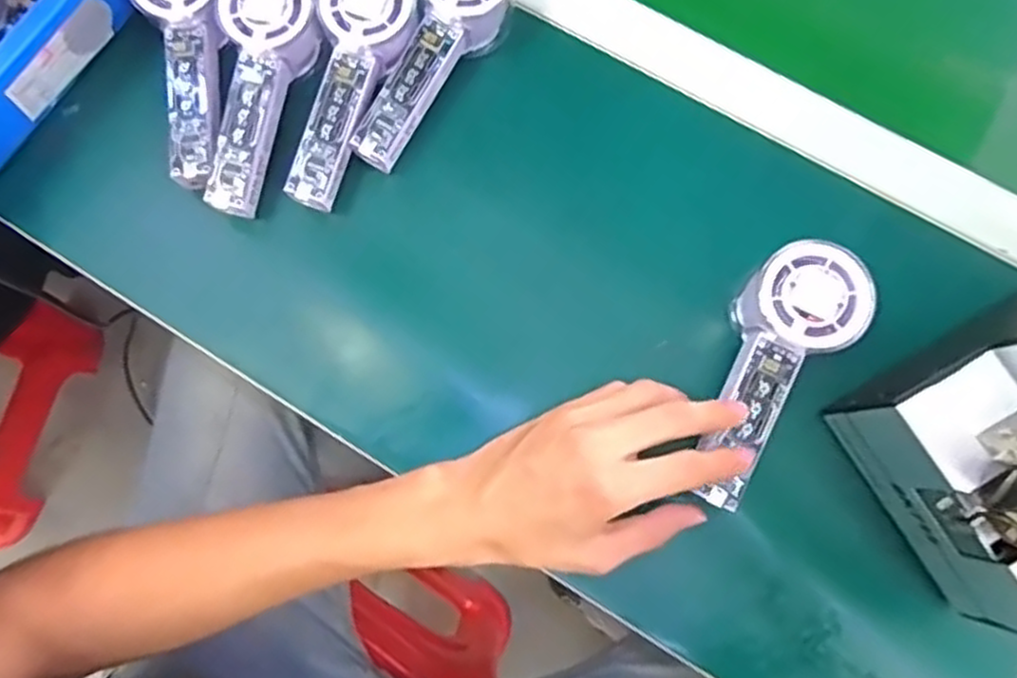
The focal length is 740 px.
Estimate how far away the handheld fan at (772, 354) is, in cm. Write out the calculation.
Edges: (864, 264), (694, 495)
Physical span ≈ 15.6 cm
Span in pixels = √((864 - 694)² + (495 - 264)²) = 287 px
Distance from the camera = focal length · physical span / span in pixels = 740 · 15.6 / 287 = 40.2 cm
